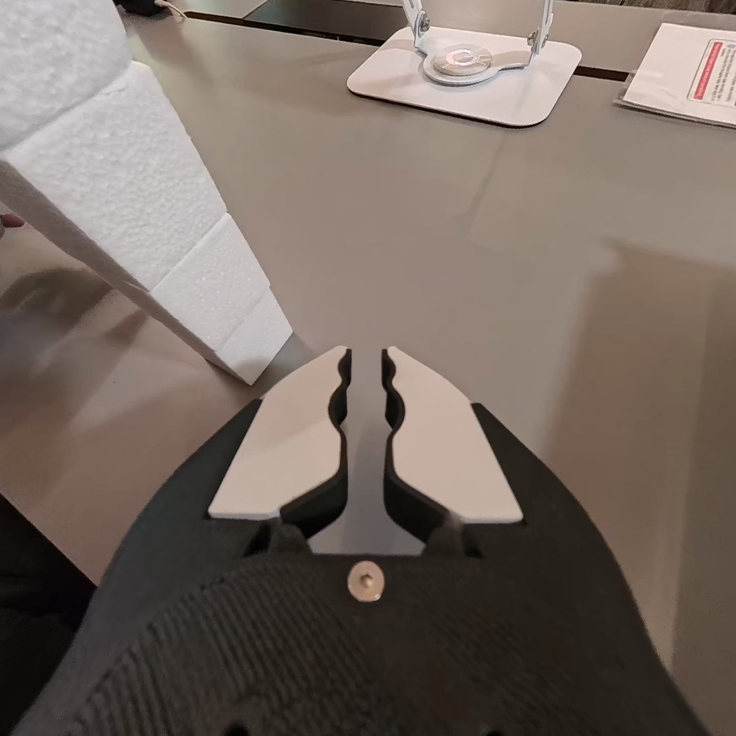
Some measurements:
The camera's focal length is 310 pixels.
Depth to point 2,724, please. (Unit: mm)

182 mm

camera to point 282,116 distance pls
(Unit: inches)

13.6 in

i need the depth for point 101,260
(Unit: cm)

11.0 cm

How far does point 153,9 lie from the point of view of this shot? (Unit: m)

0.499 m

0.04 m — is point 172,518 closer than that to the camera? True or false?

False

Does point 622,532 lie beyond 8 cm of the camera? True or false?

True

